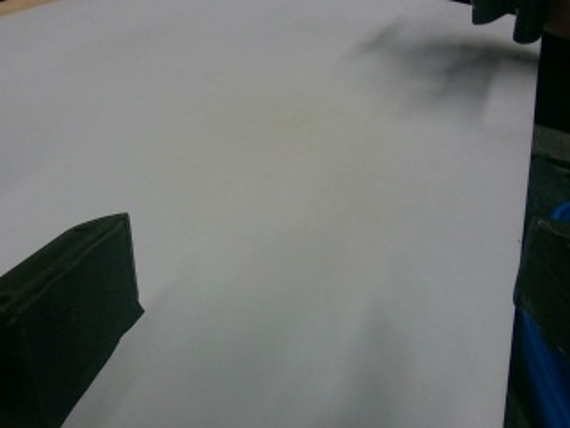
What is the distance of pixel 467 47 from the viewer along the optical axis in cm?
39.8

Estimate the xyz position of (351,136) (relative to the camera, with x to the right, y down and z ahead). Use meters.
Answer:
(0.048, -0.055, 0.275)

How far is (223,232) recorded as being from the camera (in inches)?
8.06

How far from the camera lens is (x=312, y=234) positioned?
20.8cm

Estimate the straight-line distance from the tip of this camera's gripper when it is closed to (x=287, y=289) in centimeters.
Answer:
7.6

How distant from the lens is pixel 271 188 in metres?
0.23

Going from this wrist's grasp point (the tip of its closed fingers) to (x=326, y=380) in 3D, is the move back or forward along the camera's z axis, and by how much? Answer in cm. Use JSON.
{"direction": "forward", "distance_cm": 4.1}

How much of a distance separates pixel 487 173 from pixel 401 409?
171 mm

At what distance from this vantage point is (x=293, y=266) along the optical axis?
19.2cm

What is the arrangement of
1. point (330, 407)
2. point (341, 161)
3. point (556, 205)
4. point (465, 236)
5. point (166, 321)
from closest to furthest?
point (330, 407), point (166, 321), point (465, 236), point (341, 161), point (556, 205)

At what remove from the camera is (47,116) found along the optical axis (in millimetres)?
271

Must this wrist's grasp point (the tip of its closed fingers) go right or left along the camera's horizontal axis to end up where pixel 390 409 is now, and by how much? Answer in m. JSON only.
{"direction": "right", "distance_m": 0.030}

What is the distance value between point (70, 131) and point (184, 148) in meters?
0.08

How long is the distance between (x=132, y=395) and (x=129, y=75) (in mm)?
262

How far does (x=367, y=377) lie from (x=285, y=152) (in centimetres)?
15.1

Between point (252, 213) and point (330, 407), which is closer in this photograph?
point (330, 407)

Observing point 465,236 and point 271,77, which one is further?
point 271,77

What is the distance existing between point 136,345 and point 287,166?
0.14 metres

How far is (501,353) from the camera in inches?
6.54

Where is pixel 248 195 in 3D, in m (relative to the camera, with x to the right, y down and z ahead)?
(-0.021, -0.011, 0.226)

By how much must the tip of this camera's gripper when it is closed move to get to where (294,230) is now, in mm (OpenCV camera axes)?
(-6, 3, 97)

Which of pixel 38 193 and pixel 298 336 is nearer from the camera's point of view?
pixel 298 336

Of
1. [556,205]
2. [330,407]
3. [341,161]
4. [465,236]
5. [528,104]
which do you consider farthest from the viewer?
[556,205]

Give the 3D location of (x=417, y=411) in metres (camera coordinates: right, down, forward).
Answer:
(0.051, 0.076, 0.148)

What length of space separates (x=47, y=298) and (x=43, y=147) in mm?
225

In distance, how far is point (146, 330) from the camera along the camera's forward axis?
0.16 meters

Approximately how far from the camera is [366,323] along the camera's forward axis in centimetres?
17.2
